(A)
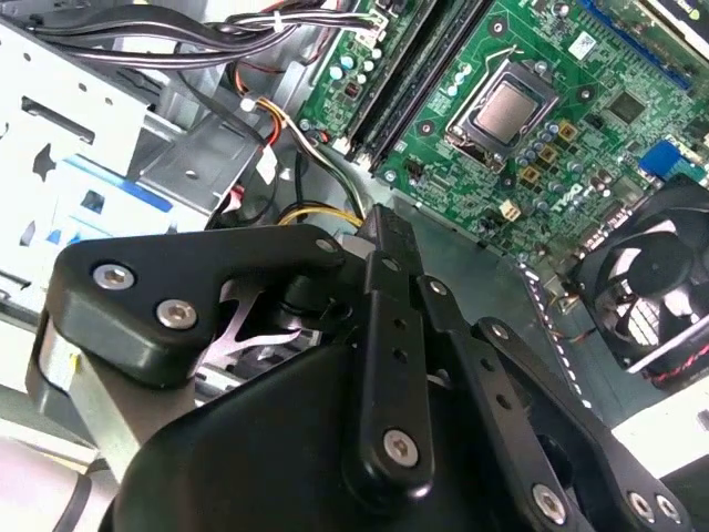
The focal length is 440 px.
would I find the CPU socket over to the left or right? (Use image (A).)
Right.
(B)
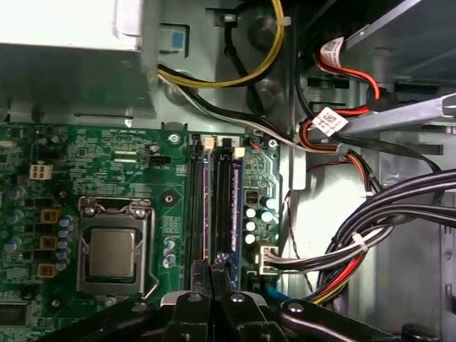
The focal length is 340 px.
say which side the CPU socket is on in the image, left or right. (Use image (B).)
Left.
